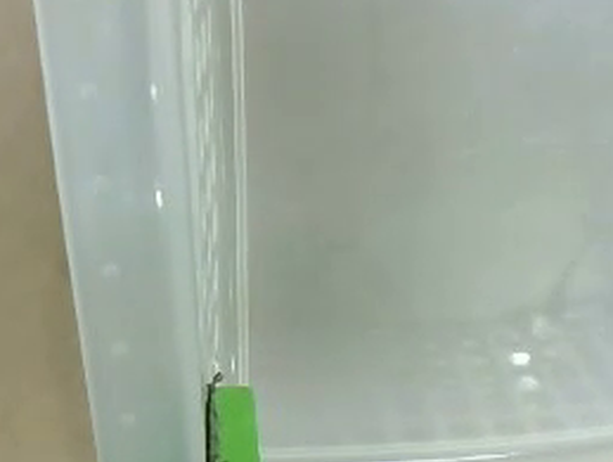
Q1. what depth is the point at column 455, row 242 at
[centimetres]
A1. 17.9

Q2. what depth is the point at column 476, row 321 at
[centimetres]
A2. 18.8

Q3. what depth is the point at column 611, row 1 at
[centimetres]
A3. 15.8

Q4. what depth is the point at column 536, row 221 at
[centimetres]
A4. 17.8

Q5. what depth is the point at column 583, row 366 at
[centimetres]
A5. 19.7

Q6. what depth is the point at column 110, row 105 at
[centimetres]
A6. 8.7

